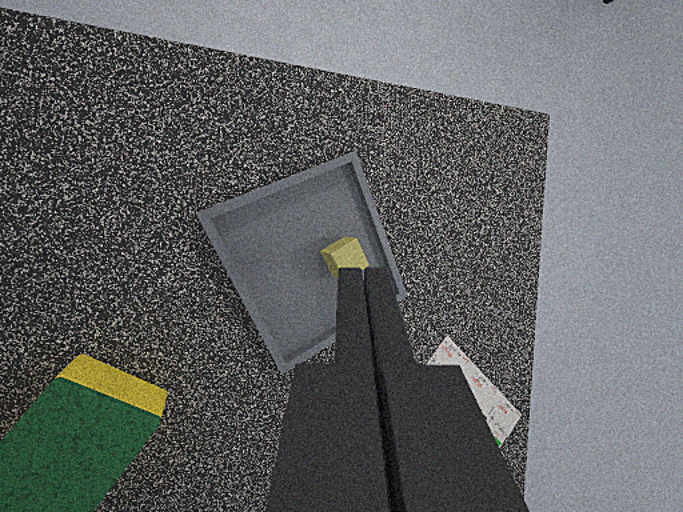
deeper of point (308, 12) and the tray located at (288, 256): point (308, 12)
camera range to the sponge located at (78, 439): 0.18 m
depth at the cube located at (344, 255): 0.25 m
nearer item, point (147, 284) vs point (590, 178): point (147, 284)
